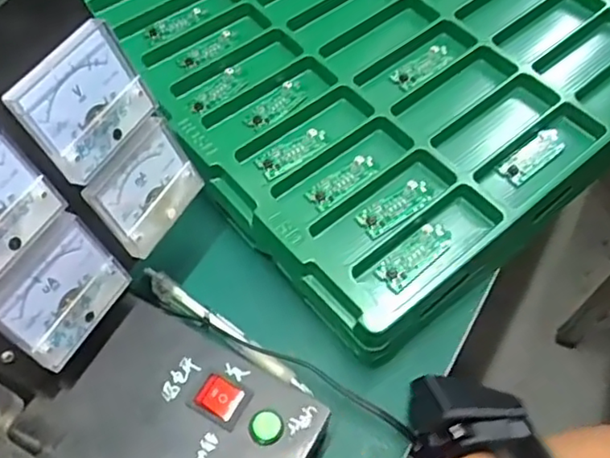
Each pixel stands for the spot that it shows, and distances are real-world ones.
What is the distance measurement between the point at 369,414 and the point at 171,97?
0.909ft

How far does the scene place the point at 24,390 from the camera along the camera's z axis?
0.345 metres

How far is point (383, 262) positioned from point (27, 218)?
8.67 inches

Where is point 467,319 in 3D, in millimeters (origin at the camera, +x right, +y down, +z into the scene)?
(115, 64, 429)

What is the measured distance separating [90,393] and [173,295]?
97 mm

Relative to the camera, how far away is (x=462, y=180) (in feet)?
1.402

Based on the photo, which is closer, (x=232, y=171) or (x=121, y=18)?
(x=232, y=171)

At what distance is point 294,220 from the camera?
414 mm

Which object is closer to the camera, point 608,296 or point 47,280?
point 47,280

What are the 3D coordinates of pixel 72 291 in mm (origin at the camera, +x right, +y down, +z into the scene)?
(-126, 34, 329)

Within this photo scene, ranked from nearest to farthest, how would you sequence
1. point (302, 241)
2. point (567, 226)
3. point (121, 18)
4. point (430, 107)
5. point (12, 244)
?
1. point (12, 244)
2. point (302, 241)
3. point (430, 107)
4. point (121, 18)
5. point (567, 226)

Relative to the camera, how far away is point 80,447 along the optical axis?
332mm

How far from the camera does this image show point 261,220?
0.411 meters

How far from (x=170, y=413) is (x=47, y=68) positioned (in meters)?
0.192

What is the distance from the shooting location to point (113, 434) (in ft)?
1.101

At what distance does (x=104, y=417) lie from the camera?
0.340 m

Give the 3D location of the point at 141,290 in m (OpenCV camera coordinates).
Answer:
(-0.114, 0.043, 0.425)

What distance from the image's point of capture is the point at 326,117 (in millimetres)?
480

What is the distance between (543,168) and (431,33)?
161 millimetres

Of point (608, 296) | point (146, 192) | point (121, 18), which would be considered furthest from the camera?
point (608, 296)

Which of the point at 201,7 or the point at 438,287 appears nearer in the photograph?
the point at 438,287

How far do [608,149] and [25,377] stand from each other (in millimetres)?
441

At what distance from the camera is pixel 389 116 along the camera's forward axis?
457mm
